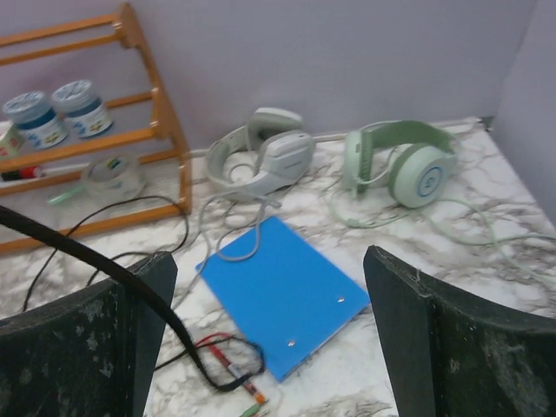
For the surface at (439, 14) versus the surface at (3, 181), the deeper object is the surface at (3, 181).
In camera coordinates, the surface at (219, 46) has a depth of 58.9cm.
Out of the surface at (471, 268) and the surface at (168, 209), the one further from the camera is the surface at (168, 209).
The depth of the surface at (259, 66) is 62.0cm.
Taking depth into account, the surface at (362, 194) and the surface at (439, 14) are 32.4cm apart.
